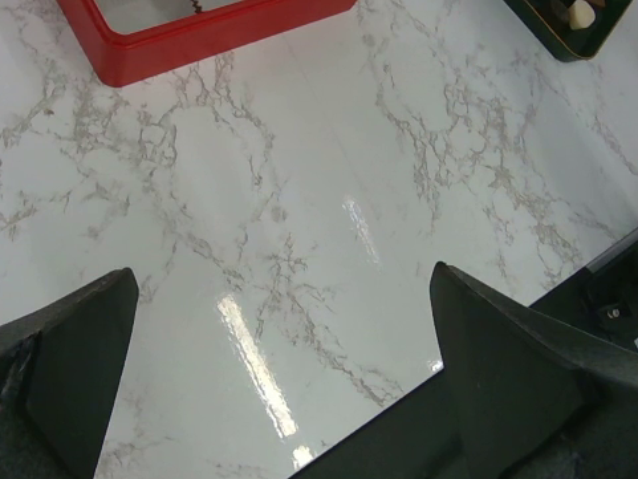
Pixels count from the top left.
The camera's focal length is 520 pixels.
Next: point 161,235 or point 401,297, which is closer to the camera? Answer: Point 161,235.
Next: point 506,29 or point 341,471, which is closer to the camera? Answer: Point 341,471.
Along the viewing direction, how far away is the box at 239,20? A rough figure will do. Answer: Approximately 0.37 metres.
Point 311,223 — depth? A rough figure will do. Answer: Approximately 0.41 metres.
